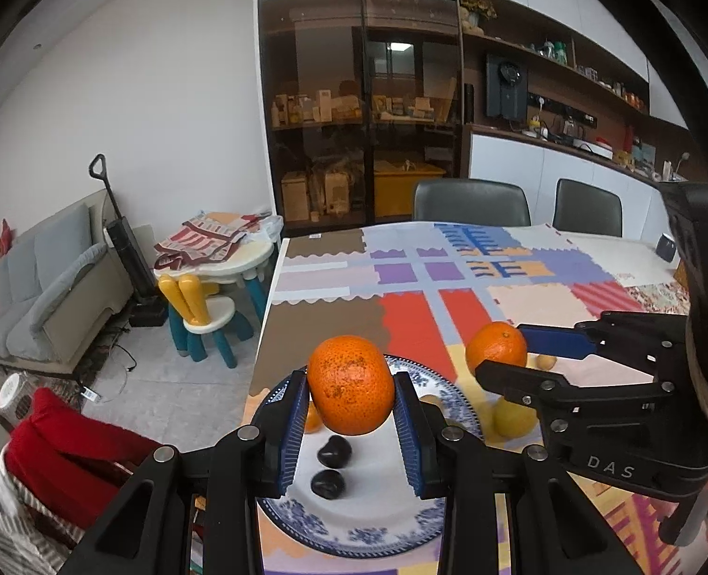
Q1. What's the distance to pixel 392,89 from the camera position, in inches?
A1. 44.0 in

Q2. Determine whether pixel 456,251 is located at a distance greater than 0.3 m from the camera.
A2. Yes

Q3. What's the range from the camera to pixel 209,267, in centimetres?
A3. 105.7 cm

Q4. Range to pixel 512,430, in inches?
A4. 8.3 in

